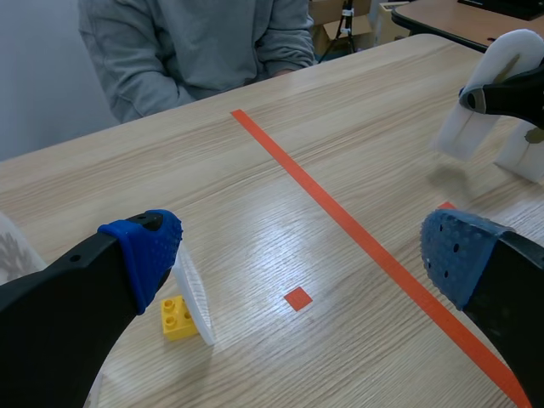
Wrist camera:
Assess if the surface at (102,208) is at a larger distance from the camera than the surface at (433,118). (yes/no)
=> no
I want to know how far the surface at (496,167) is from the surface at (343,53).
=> 181.4 cm
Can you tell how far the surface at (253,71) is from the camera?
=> 82.9 cm
